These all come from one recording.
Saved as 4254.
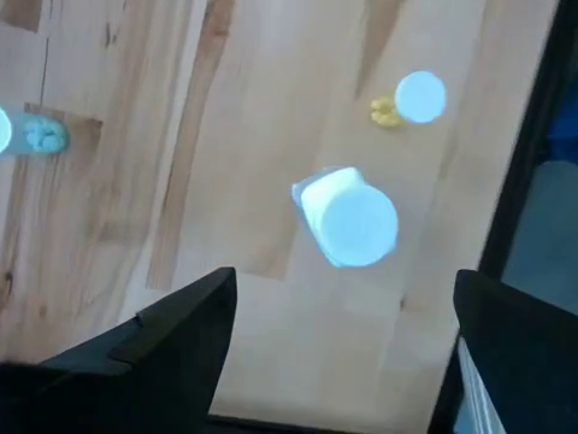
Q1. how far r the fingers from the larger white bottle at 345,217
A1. About 2.7 inches

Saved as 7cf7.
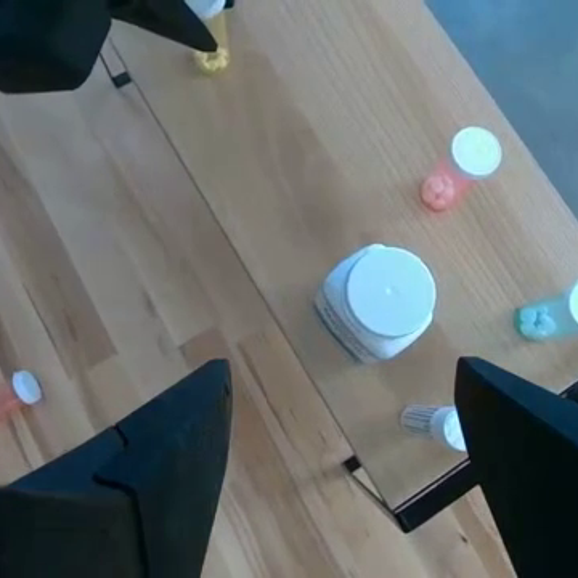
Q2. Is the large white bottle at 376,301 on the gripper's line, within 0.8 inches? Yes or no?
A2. No

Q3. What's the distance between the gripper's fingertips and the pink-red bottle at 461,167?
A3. About 7.4 inches

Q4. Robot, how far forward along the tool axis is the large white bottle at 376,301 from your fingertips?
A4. About 4.2 inches

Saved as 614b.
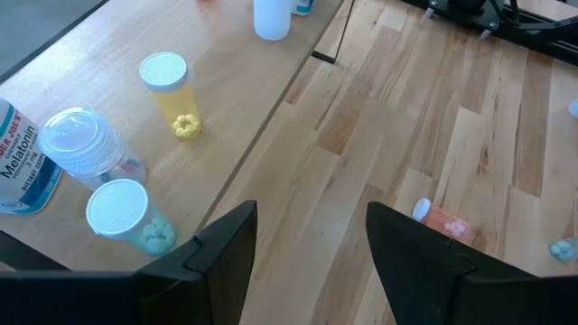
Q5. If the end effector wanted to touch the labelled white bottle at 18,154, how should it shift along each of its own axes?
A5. Left 6.3 inches, up 0.2 inches, forward 2.2 inches

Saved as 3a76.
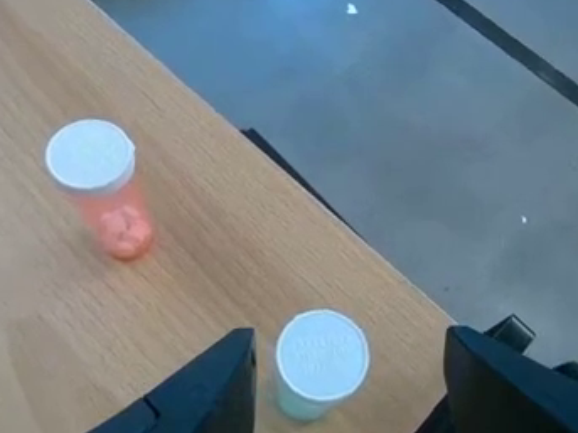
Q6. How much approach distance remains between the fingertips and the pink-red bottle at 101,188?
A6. About 2.7 inches

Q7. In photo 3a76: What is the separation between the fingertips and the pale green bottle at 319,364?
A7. About 1.8 inches

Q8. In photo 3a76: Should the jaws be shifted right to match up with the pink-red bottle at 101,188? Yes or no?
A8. No

